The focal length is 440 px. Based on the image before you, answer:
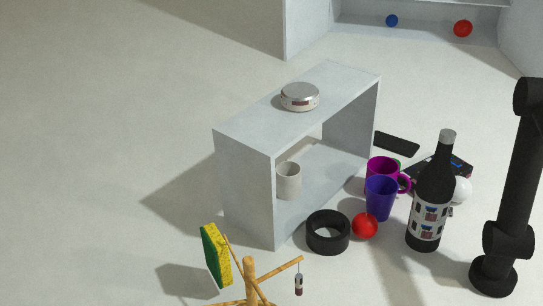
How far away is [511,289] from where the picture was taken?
88.6 cm

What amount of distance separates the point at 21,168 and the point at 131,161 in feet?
1.06

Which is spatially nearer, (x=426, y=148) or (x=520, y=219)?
(x=520, y=219)

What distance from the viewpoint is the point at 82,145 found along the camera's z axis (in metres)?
1.38

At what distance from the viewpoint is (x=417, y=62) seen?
1761 millimetres

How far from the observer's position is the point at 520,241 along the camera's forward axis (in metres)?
0.82

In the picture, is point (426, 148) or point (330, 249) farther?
point (426, 148)

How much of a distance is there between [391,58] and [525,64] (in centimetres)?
48.3

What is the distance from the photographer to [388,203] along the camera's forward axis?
103.1cm

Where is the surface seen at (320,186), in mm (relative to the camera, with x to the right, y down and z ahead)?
(131, 87, 1172)

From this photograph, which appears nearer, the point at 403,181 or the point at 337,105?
the point at 337,105

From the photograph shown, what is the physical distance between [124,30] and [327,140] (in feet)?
4.37

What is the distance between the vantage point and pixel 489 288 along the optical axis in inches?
34.92

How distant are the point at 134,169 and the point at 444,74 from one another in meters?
1.17

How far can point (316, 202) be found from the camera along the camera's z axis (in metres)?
1.12

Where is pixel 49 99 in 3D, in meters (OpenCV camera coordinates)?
(-0.814, -0.194, 1.624)

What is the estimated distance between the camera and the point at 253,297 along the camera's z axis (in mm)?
768
